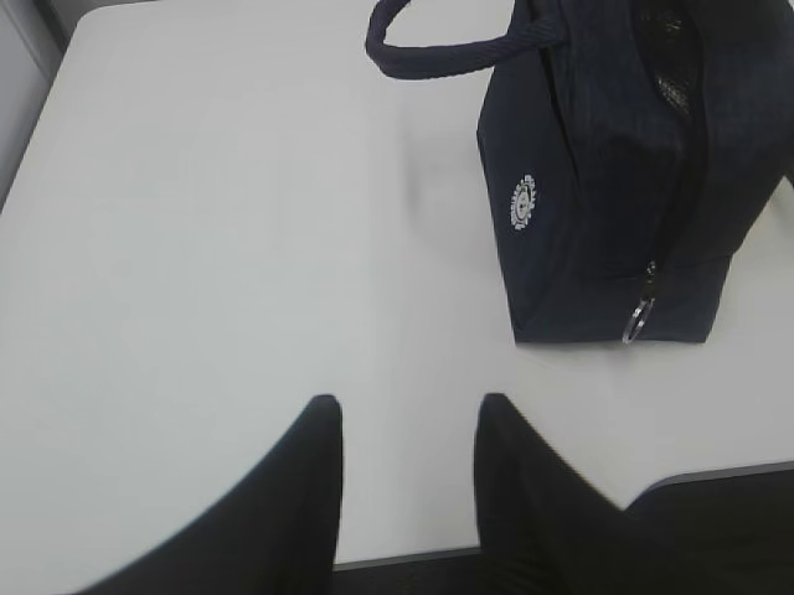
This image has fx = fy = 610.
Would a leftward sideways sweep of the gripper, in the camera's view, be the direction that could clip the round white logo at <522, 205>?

no

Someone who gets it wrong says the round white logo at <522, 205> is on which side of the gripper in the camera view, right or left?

left

